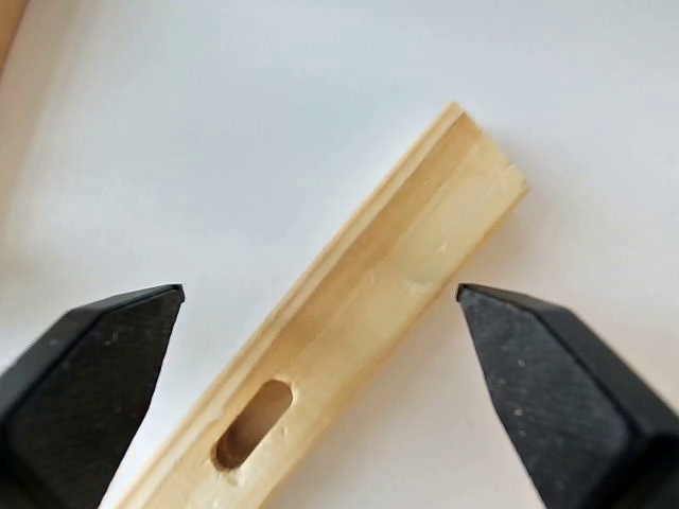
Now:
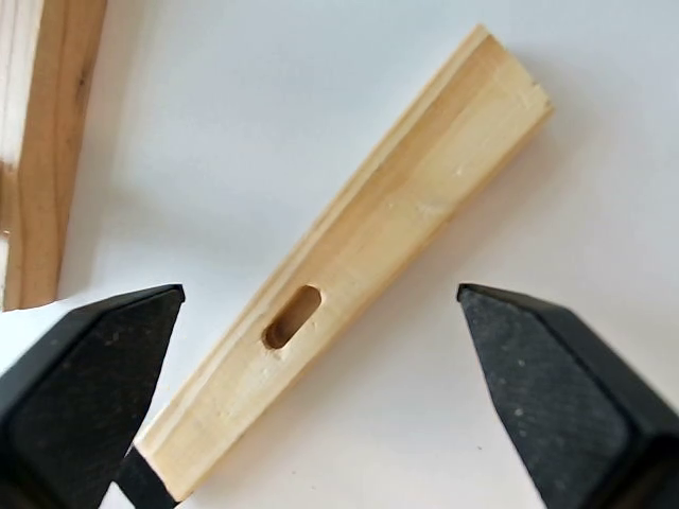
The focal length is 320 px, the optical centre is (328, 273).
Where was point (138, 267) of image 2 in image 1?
hidden
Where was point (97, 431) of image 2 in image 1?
on the gripper
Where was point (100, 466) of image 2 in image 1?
on the gripper
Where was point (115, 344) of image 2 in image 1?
on the gripper
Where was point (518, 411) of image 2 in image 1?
on the gripper
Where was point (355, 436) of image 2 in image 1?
out of view
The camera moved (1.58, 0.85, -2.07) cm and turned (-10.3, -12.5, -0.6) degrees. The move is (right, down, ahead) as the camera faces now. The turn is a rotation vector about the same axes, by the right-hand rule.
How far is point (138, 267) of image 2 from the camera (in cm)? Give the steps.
Same point in image 1: hidden, so can't triangulate
Estimated depth ≈ 15.6 cm
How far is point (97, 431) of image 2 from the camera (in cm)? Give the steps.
Same point in image 1: it moves with the camera, so can't triangulate
Estimated depth ≈ 6.4 cm
